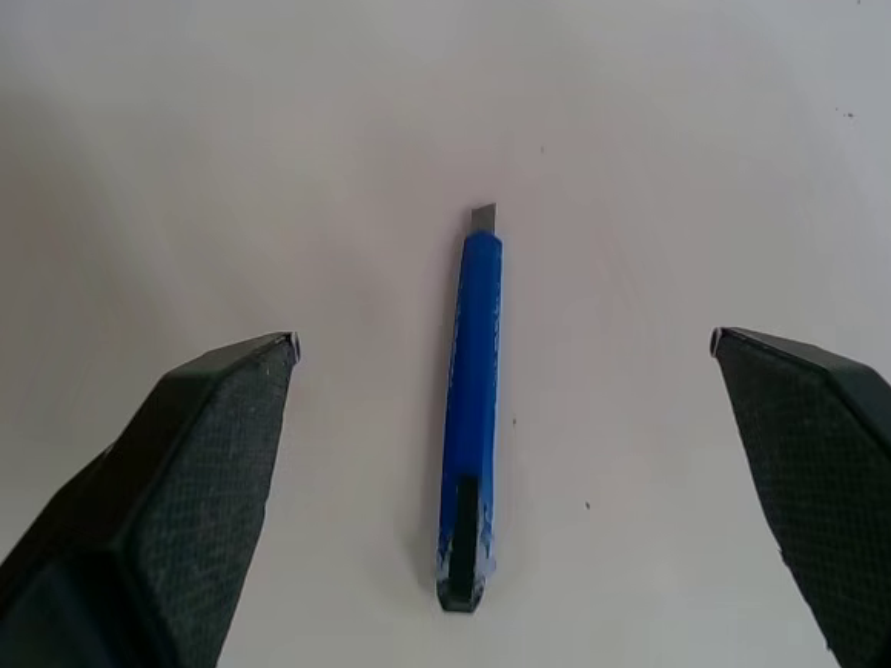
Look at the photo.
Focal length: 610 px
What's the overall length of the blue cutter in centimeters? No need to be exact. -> 13 cm.
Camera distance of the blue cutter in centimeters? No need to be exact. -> 18 cm.
